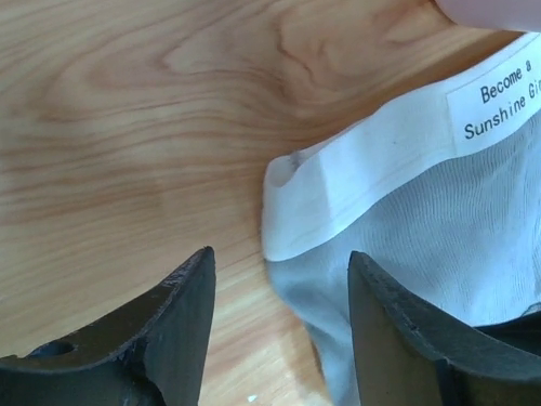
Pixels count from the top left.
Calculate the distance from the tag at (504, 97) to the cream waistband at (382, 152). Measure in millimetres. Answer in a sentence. Measured in 3D, the distance from the tag at (504, 97) to the cream waistband at (382, 152) is 64 mm.
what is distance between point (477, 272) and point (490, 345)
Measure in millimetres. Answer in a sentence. In the real scene, point (477, 272) and point (490, 345) are separated by 177 mm, point to point.
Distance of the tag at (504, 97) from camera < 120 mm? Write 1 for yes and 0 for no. 0
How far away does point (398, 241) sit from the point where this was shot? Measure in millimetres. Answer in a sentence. From the look of it, point (398, 241) is 209 mm from the camera.
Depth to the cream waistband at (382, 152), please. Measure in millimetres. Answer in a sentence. The camera is separated from the cream waistband at (382, 152) by 181 mm.
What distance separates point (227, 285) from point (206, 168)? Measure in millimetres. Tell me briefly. Straight-line distance, point (227, 285) to point (206, 168): 46 mm.
